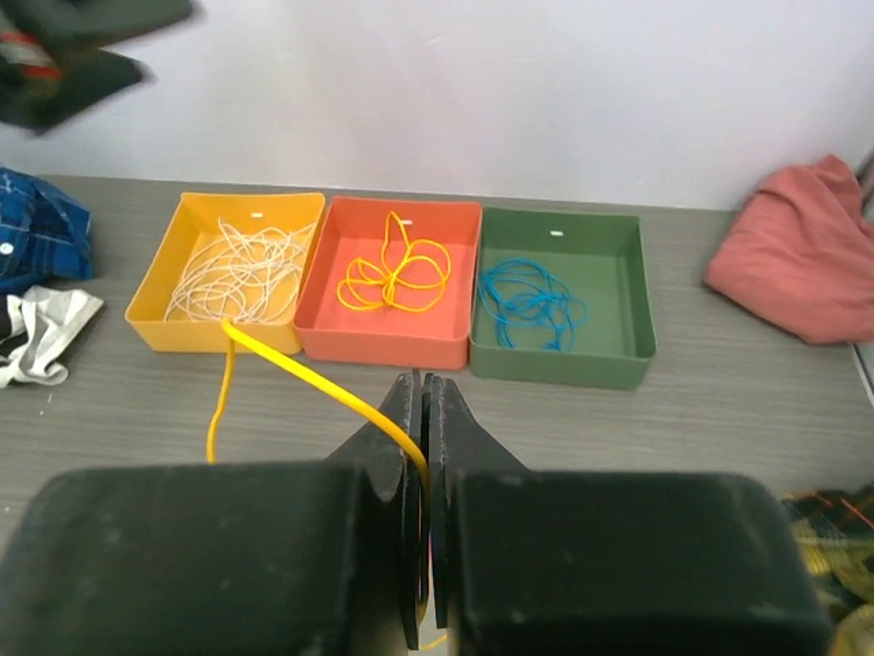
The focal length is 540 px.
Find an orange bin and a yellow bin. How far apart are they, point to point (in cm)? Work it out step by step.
Orange bin: at (387, 335), depth: about 52.9 cm
Yellow bin: at (174, 334), depth: about 56.4 cm
Gap across the image: about 23.0 cm
Depth gap = 56.4 - 52.9 = 3.5 cm
Total distance = sqrt(gap across the image^2 + depth gap^2) = sqrt(23.0^2 + 3.5^2) = 23.3 cm
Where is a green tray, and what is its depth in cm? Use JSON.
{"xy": [593, 252], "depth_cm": 66.0}
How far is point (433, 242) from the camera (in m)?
0.683
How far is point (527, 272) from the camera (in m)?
0.650
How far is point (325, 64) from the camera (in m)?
0.617
